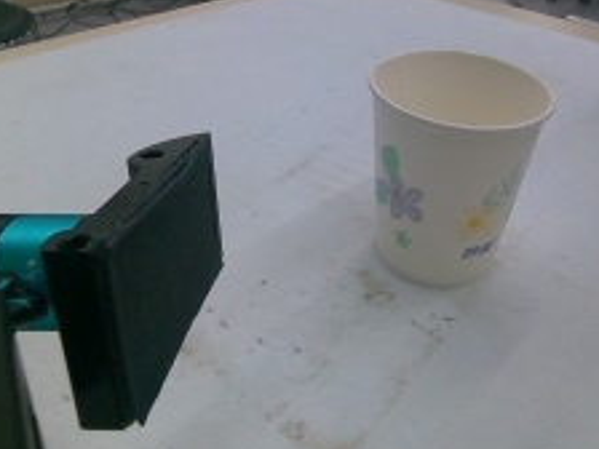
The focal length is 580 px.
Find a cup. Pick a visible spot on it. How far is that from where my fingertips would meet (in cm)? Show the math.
Where the fingertips would meet: at (429, 201), depth ≈ 11.4 cm
Cup: at (463, 108), depth ≈ 25.5 cm
Forward = object depth − fingertip depth = 25.5 − 11.4 = 14.1 cm
Right of the fingertips ≈ 2.7 cm
Down from the fingertips ≈ -3.1 cm
Straight-line distance = √(forward² + right² + down²) = √(14.1² + 2.7² + (-3.1)²) = 14.7 cm
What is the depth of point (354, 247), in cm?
26.3
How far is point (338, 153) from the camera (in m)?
0.332
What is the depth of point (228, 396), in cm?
19.2
